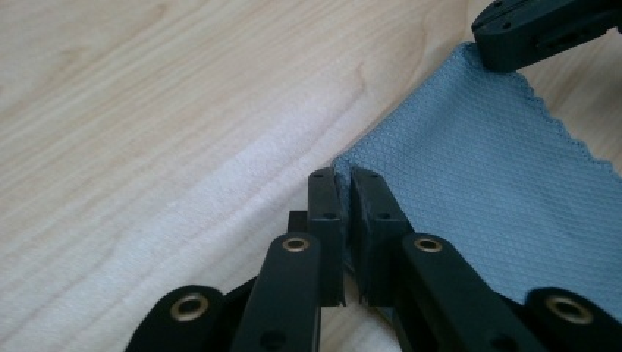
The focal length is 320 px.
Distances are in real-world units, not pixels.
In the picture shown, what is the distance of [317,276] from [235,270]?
0.062 m

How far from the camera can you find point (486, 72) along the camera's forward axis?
144 millimetres

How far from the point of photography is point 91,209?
12.1 cm

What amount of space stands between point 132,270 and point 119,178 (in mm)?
38

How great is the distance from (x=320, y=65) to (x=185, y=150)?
0.252ft

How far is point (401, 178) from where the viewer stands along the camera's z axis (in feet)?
0.382

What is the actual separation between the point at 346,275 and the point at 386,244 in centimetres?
2.7

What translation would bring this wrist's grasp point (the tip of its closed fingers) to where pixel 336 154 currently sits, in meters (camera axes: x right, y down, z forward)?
(0.001, -0.017, 0.025)

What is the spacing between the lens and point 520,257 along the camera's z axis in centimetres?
10.9

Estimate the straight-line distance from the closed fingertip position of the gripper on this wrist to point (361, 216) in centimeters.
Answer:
3.1

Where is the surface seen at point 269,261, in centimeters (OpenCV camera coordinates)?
(-0.9, 1.8, 6.7)

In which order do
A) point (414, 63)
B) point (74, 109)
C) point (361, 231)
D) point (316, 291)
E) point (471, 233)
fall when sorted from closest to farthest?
point (316, 291) → point (361, 231) → point (471, 233) → point (74, 109) → point (414, 63)

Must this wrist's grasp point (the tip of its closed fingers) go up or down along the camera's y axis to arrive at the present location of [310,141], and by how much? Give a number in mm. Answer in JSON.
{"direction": "up", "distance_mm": 23}

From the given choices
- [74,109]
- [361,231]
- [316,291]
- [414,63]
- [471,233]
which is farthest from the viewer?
[414,63]

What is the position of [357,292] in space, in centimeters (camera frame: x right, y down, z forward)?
(1.5, 3.8, 10.5)

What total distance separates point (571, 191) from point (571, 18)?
6.5cm

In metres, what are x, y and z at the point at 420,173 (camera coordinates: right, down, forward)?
(0.041, -0.001, 0.120)

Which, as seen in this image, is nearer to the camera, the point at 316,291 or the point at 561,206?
the point at 316,291

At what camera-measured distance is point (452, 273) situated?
6.2 cm

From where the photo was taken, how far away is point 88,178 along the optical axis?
125 millimetres

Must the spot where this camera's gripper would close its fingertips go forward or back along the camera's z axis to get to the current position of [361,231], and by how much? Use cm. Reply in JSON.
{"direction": "back", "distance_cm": 3.2}

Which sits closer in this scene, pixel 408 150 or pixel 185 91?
pixel 408 150

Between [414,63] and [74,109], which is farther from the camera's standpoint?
[414,63]

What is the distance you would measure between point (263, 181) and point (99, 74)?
94 mm

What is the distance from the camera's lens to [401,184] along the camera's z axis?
116 millimetres

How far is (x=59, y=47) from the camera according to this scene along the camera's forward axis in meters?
0.150

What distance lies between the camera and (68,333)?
0.339 feet
